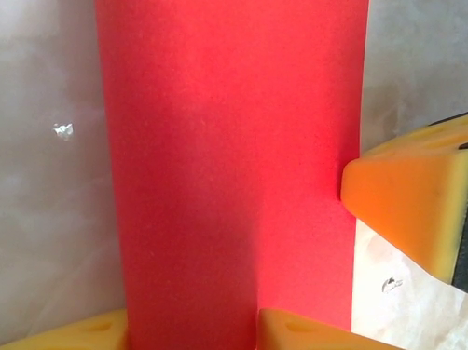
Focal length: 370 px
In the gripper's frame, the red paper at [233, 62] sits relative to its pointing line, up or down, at 0.062 m up.
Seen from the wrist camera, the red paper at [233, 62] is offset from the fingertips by 0.008 m right.
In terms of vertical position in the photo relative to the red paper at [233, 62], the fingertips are further down.
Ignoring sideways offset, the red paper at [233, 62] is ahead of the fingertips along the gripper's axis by 0.019 m.
